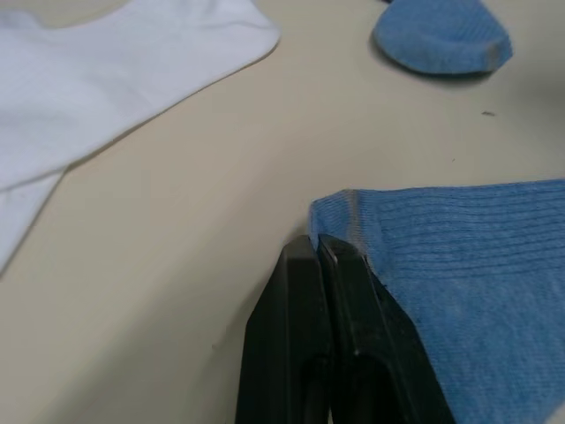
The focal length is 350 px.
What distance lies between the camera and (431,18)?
0.223 metres

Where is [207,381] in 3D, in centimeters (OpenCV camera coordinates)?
(-2.2, 5.1, 10.5)

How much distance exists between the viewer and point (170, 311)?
117mm

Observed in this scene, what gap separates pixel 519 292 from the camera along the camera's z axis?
112 millimetres

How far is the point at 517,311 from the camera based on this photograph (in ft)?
0.354

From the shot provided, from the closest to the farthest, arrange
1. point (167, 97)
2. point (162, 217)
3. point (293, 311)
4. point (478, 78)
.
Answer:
1. point (293, 311)
2. point (162, 217)
3. point (167, 97)
4. point (478, 78)

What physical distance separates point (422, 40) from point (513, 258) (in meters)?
0.137

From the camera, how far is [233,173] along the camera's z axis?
15.2 cm

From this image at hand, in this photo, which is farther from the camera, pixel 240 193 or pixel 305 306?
pixel 240 193

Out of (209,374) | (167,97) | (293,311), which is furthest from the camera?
(167,97)

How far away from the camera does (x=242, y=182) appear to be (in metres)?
0.149

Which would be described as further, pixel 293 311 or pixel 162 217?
pixel 162 217

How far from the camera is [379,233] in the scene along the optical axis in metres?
0.118

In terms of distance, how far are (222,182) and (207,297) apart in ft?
0.165

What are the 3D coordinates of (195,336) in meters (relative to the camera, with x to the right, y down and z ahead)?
(-0.027, 0.040, 0.112)

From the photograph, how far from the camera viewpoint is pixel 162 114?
0.169 m

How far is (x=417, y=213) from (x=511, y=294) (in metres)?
0.039

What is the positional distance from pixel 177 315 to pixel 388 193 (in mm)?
85

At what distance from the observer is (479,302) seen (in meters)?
0.109

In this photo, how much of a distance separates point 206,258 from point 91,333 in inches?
1.69

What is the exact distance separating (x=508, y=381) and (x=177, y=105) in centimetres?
17.0

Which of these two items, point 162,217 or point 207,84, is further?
point 207,84

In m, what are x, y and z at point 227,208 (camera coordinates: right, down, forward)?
(-0.021, -0.001, 0.141)
